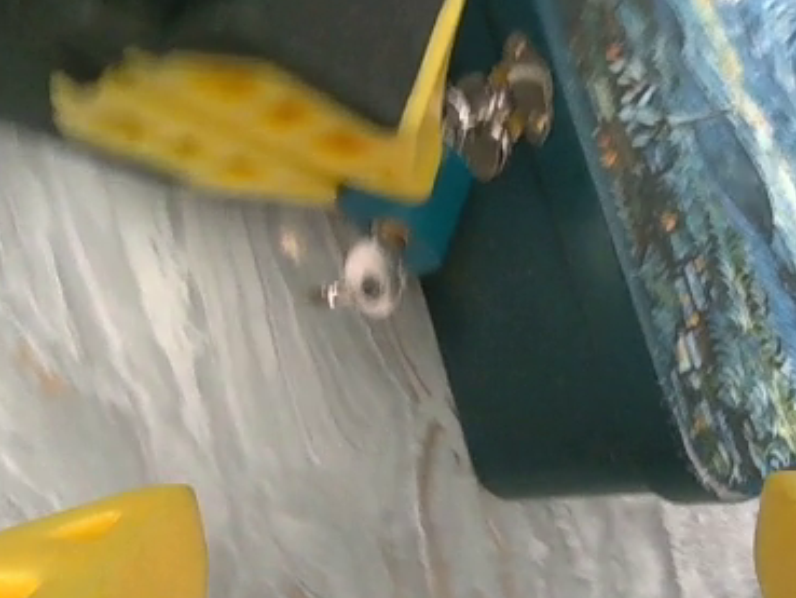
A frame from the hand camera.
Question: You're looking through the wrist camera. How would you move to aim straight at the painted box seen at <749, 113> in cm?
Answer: Right: 6.0cm, then up: 0.8cm.

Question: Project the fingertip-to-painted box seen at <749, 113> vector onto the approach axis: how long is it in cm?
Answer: 10.7cm.

